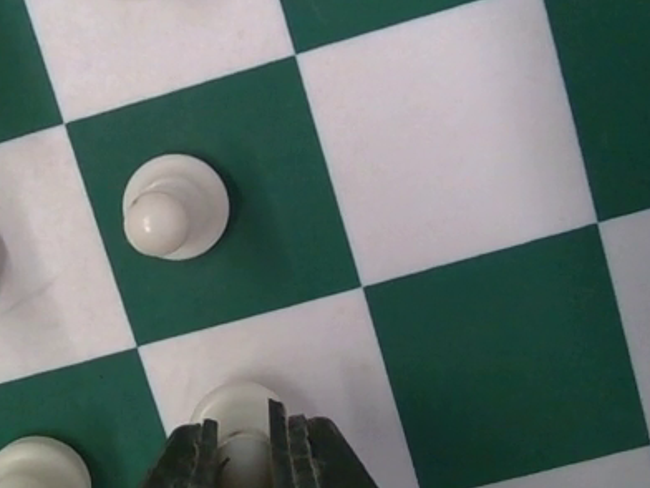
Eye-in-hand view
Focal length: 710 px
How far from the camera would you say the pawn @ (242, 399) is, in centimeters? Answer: 11.3 centimeters from the camera.
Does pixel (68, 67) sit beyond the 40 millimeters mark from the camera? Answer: Yes
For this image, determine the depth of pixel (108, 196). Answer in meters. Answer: The camera is 0.108 meters from pixel (108, 196).
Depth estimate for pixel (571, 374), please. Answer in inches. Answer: Maybe 4.6 inches.
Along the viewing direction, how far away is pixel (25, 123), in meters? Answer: 0.105 meters or so.
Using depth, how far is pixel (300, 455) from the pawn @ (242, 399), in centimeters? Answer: Looks like 3.3 centimeters.
